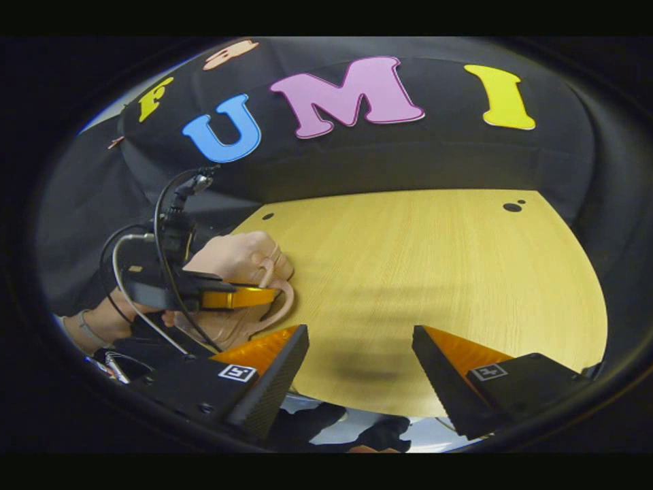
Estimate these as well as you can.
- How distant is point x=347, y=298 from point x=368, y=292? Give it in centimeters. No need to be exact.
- Approximately 4 cm.
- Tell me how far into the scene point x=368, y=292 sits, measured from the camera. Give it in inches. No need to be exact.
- About 15 in from the camera.
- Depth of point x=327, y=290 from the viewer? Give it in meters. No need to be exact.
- 0.42 m from the camera.
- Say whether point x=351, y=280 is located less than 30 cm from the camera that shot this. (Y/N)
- N.
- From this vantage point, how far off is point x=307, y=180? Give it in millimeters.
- About 749 mm.
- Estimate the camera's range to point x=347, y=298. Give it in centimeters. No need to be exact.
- 38 cm or so.
